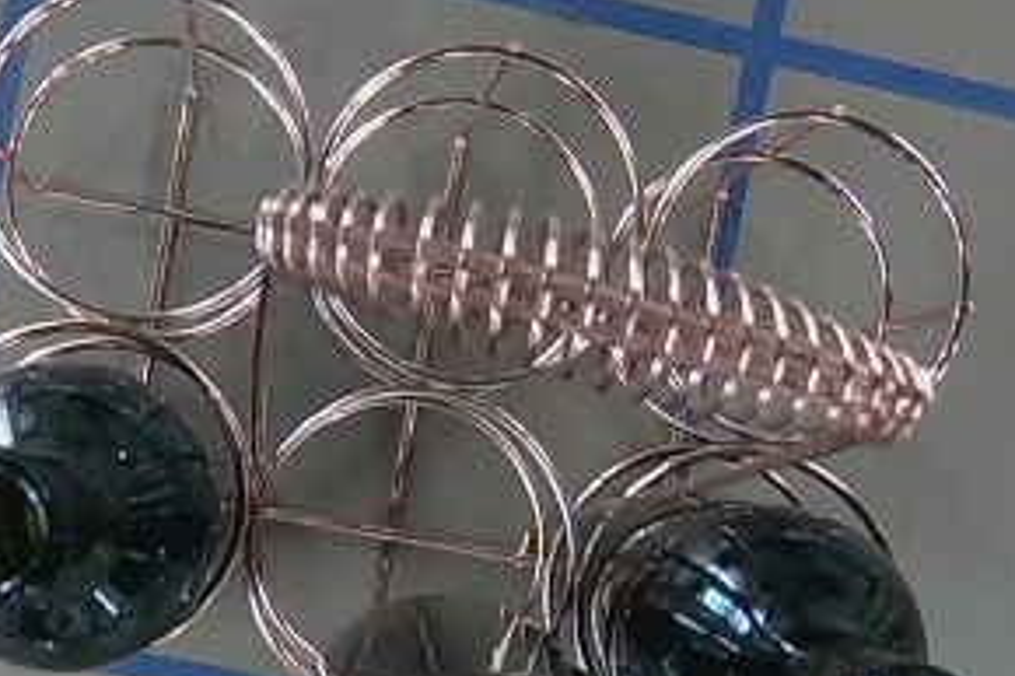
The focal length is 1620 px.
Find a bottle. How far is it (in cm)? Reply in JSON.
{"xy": [68, 520], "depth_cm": 28.2}
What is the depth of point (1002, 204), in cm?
53.4
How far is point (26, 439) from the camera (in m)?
0.354
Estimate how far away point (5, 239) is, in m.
0.510
